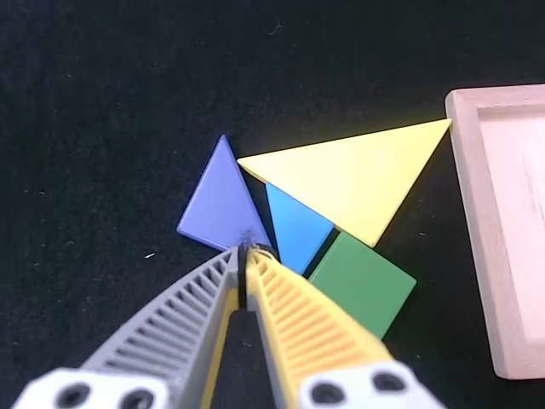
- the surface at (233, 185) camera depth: 16.4 centimeters
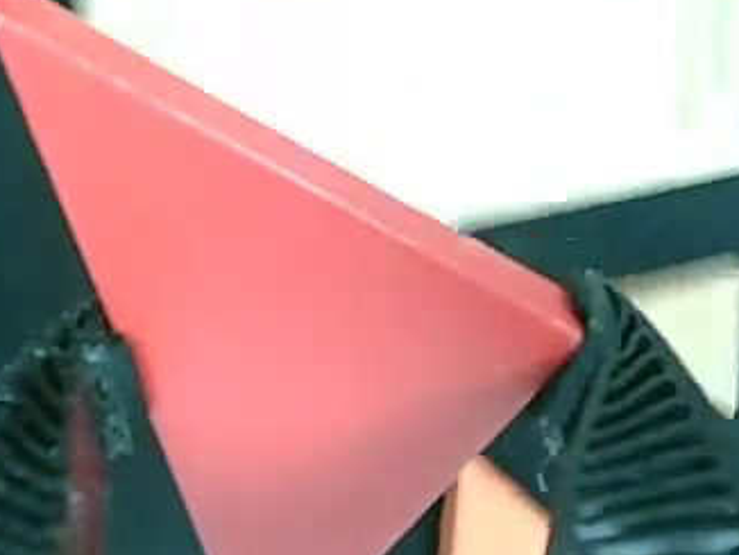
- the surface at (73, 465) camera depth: 9.9 centimeters
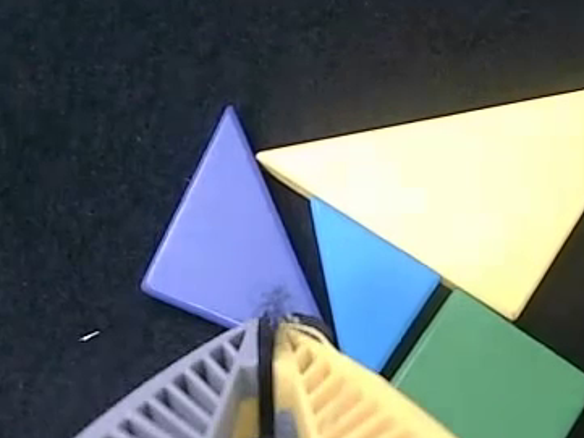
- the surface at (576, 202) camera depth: 16.1 centimeters
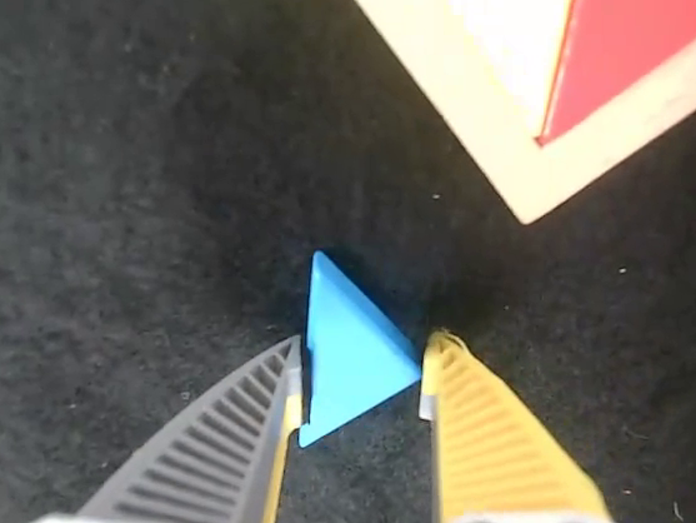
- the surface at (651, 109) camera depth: 9.6 centimeters
